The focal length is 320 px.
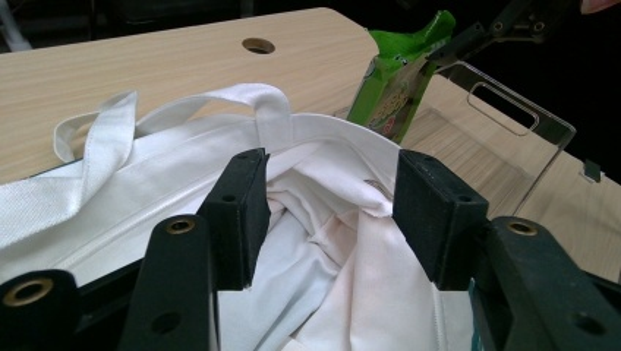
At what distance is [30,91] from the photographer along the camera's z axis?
310 mm

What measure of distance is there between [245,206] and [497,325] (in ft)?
0.205

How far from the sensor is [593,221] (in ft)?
1.208

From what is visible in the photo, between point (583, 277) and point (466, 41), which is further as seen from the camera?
point (466, 41)

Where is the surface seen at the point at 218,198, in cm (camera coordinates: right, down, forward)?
(-2.3, 0.6, 8.0)

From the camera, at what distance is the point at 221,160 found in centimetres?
20.7

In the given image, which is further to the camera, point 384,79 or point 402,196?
point 384,79

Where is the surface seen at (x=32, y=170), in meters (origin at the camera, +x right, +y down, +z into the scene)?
(-0.223, -0.003, 0.254)

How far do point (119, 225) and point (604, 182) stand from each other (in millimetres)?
568

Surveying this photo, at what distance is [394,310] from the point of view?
0.679 feet

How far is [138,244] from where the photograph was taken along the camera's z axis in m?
0.182

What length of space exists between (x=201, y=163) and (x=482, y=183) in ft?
1.050

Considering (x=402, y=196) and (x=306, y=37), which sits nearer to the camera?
(x=402, y=196)

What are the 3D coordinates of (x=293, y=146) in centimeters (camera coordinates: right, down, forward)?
(-1.1, -2.0, 22.7)

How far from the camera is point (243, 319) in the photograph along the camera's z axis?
7.49 inches

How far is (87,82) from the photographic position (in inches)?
13.29

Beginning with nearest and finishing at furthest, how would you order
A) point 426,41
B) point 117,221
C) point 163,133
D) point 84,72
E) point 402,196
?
point 402,196 → point 117,221 → point 163,133 → point 426,41 → point 84,72

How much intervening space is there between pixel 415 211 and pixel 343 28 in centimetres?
57.6

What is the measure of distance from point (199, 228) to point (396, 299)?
172mm

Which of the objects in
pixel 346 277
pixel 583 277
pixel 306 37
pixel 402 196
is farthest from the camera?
pixel 306 37

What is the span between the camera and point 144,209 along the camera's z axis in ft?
0.600

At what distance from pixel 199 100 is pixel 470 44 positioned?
0.183 meters

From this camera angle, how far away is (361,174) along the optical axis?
23.0cm
